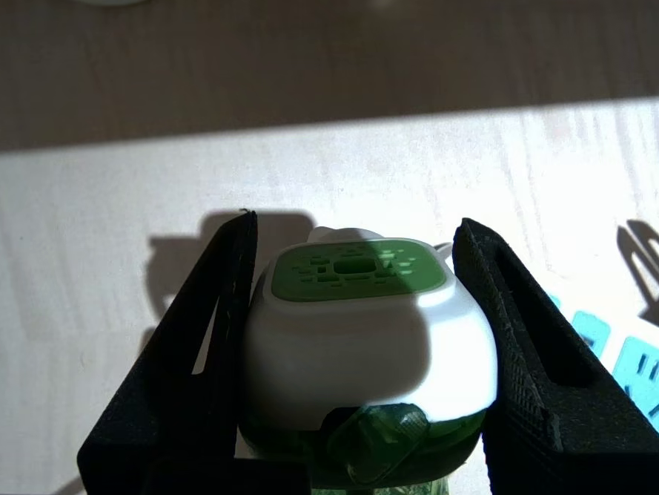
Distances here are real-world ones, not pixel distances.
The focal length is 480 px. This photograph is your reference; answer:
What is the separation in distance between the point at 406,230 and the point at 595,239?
0.10 m

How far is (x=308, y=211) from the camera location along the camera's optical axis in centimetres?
21.6

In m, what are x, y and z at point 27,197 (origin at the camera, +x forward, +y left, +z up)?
(0.200, 0.129, 0.021)

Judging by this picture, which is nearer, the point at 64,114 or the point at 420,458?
the point at 420,458

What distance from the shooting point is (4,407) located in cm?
19.2

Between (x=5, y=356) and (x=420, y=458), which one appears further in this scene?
(x=5, y=356)

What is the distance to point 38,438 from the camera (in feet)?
0.63

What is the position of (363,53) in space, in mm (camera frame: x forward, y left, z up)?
(226, -16, 91)

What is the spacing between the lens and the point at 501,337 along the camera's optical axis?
8.4 cm

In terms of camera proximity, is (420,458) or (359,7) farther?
(359,7)

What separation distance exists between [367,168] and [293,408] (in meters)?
0.16

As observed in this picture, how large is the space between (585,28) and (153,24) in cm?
21.1

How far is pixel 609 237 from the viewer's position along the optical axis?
0.24m

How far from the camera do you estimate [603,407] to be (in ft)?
0.23

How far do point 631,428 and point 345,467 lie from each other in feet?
0.14

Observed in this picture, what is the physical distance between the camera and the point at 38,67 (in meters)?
0.20

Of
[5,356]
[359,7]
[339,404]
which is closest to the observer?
[339,404]

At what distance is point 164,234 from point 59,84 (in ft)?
0.26

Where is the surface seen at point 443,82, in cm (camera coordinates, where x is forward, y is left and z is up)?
(23.1, -5.4, 7.8)

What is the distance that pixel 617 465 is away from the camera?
6.3 centimetres

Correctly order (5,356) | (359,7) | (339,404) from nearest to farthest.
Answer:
1. (339,404)
2. (5,356)
3. (359,7)

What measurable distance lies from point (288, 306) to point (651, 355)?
0.19m

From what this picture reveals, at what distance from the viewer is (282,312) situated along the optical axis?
0.261 ft
